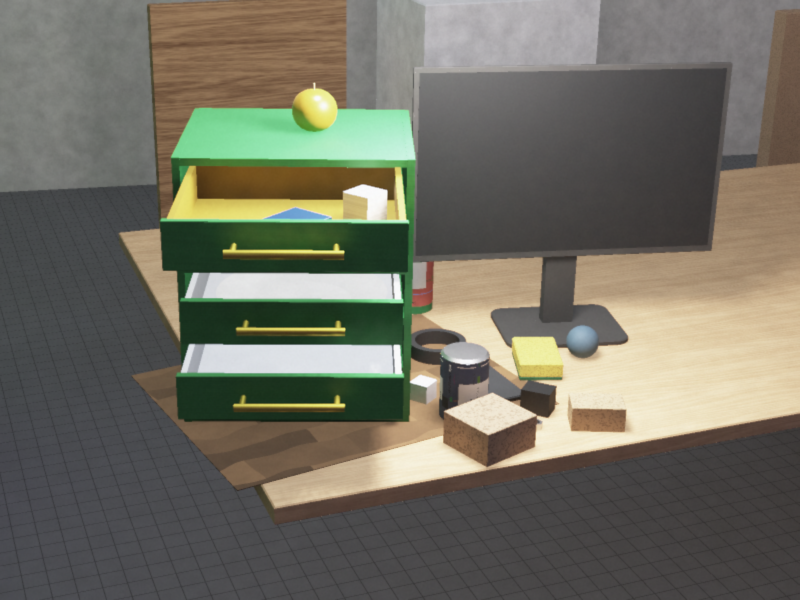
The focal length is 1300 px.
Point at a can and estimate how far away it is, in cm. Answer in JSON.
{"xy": [462, 374], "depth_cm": 193.9}
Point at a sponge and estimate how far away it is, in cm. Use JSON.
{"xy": [537, 359], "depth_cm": 213.2}
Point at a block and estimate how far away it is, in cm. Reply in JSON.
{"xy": [365, 203], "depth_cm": 178.0}
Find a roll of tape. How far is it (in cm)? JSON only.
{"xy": [432, 338], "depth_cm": 225.4}
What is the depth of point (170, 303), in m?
2.412
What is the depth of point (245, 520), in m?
3.036
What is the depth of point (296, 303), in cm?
179.6
